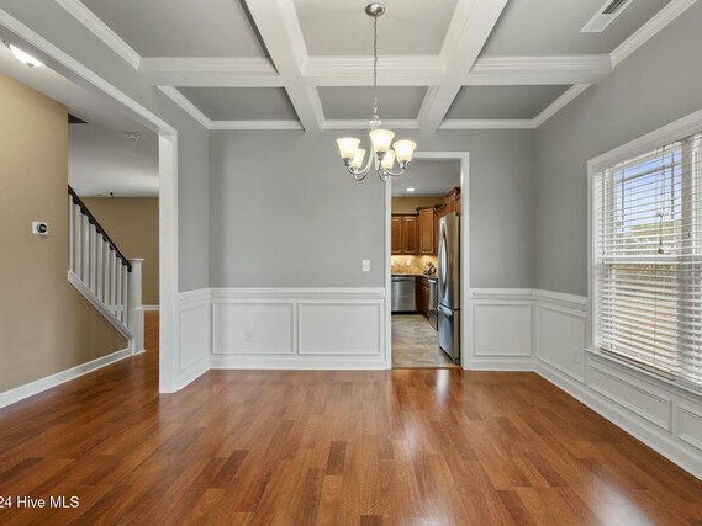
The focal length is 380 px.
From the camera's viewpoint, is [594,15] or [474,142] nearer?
[594,15]

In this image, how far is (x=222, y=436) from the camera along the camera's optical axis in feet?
8.56

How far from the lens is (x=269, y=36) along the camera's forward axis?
2426 mm

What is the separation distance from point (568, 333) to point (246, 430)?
2.90 metres

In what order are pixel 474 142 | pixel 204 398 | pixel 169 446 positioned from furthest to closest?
pixel 474 142, pixel 204 398, pixel 169 446

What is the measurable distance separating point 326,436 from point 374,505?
0.79m

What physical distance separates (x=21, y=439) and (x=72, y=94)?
2.94m

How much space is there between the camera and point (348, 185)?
4225mm

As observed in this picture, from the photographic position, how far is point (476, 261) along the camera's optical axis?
419 cm

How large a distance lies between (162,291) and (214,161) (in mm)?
1614

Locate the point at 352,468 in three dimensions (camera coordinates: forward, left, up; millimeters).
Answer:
(2171, -9, -1183)

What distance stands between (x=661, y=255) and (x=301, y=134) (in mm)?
3450

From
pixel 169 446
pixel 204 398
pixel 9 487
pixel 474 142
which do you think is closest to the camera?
pixel 9 487

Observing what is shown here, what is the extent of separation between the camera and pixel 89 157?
19.1ft

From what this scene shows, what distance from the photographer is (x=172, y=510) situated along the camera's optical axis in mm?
1840

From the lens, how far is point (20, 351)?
3391mm

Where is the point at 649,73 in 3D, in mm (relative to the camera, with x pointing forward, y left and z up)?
(2444, -1977, 1257)

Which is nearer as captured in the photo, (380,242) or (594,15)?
(594,15)

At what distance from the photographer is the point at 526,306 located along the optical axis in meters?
4.13

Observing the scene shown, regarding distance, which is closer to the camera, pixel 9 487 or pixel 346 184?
pixel 9 487

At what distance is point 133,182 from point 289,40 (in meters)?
6.40

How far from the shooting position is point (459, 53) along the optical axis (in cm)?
257

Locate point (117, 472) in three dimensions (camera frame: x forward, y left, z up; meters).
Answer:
(2.17, 1.32, -1.18)
